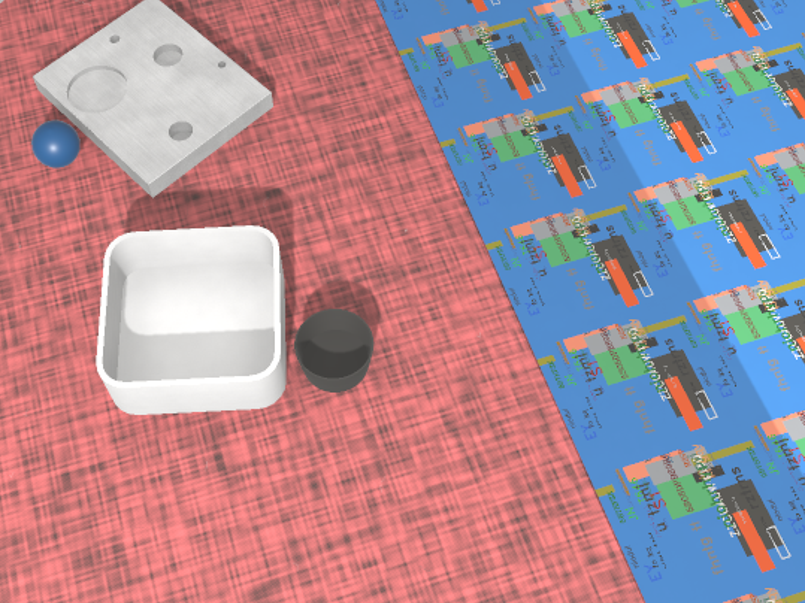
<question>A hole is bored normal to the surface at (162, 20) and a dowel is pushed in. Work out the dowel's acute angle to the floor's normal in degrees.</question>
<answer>0</answer>
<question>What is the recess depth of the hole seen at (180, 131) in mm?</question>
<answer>14</answer>
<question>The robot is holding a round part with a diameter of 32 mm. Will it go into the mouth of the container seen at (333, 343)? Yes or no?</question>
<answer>Yes.</answer>
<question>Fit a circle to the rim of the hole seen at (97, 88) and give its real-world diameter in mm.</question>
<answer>53</answer>
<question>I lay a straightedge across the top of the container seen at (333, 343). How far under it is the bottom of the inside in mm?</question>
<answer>26</answer>
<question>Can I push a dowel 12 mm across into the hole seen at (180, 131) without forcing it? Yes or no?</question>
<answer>Yes.</answer>
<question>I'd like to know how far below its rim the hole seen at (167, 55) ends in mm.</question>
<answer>9</answer>
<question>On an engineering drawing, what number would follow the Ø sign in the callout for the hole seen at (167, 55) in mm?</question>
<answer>26</answer>
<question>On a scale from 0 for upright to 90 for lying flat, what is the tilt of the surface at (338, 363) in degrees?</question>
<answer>90</answer>
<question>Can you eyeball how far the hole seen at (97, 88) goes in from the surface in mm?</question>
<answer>5</answer>
